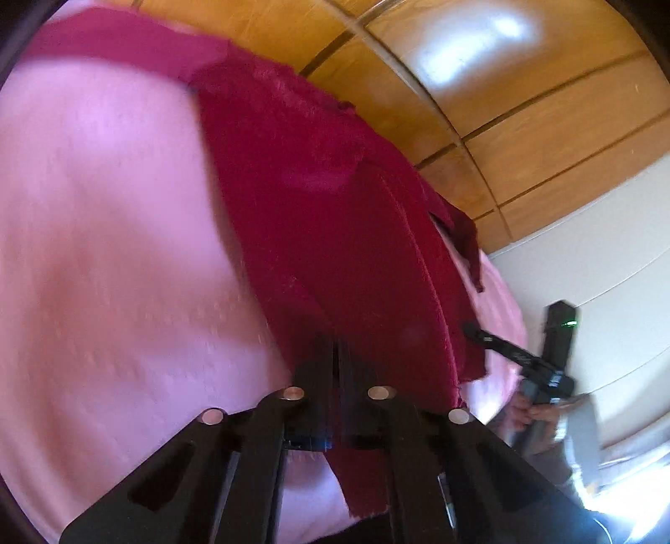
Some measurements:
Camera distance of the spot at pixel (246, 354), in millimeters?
118
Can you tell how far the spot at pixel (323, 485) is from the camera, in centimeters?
10.8
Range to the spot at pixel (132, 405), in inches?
2.7
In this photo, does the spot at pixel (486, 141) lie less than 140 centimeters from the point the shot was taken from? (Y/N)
Y
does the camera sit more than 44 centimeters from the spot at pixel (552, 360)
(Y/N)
N
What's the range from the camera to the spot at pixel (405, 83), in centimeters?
41.2
